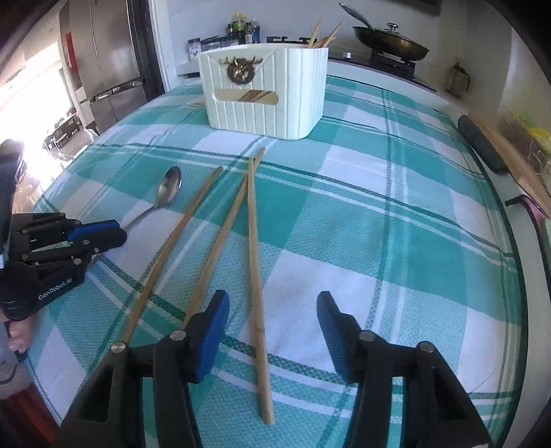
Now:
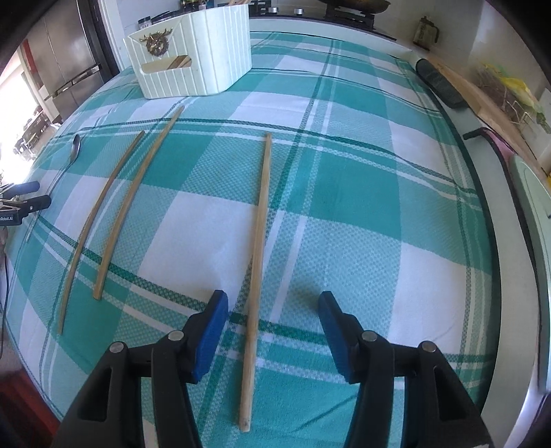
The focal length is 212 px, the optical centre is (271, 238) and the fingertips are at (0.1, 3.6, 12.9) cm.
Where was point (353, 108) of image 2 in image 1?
[422, 174]
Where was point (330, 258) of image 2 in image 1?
[422, 325]
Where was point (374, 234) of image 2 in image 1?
[451, 302]
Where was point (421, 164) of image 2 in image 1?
[476, 233]
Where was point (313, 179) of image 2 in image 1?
[405, 251]
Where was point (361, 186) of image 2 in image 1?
[440, 258]
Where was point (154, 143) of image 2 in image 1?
[240, 185]
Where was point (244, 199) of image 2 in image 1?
[354, 268]
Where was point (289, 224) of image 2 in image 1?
[392, 294]
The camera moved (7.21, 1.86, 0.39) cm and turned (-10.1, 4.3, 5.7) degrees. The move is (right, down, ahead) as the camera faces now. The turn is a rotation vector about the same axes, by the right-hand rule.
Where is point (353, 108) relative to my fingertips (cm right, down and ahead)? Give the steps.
Match in image 1: (422, 174)
Lens distortion: too large to triangulate
Estimated depth ≈ 21.1 cm
Right of the camera ≈ 10.1 cm
Down from the camera ≈ -16.1 cm
From the fingertips = (right, down, depth) − fingertips = (10.1, -16.1, 21.1) − (0.1, 3.6, 12.9) = (10.0, -19.7, 8.2) cm
Between the fingers? no
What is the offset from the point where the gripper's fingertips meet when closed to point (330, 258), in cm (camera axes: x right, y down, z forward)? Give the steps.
Match in image 1: (422, 325)
Lens distortion: too large to triangulate
Estimated depth ≈ 13.5 cm
Right of the camera = (x − centre x) × depth / focal length = (330 − 271) × 13.5 / 212 = 3.8 cm
Down from the camera = (y − centre y) × depth / focal length = (258 − 238) × 13.5 / 212 = 1.3 cm
From the fingertips = (right, down, depth) − fingertips = (3.8, 1.3, 13.5) − (0.1, 3.6, 12.9) = (3.7, -2.3, 0.6) cm
Between the fingers? no
